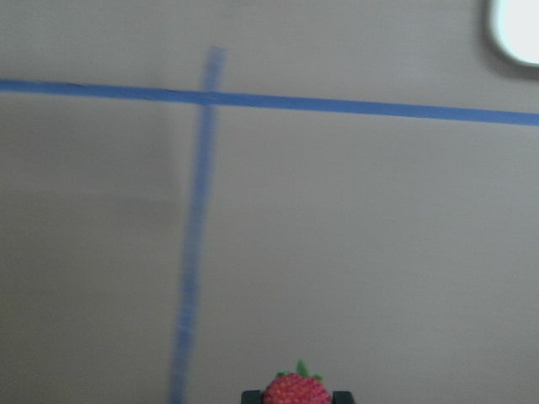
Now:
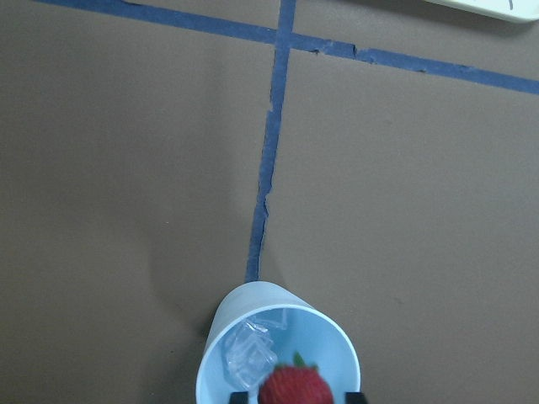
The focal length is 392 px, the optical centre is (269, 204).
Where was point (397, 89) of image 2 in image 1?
out of view
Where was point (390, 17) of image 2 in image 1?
out of view
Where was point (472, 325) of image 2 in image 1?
out of view
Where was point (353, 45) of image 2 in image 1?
out of view
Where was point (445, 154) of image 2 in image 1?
out of view
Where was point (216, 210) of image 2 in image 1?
out of view
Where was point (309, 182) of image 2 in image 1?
out of view
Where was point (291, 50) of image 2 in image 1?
out of view
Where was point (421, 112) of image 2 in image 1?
out of view
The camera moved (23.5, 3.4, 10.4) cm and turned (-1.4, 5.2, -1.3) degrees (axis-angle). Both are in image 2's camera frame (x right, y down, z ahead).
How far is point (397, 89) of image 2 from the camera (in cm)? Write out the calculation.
In image 1: out of view, so can't triangulate
Depth ≈ 26.5 cm
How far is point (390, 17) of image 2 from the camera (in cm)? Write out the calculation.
In image 1: out of view, so can't triangulate
Depth ≈ 26.1 cm
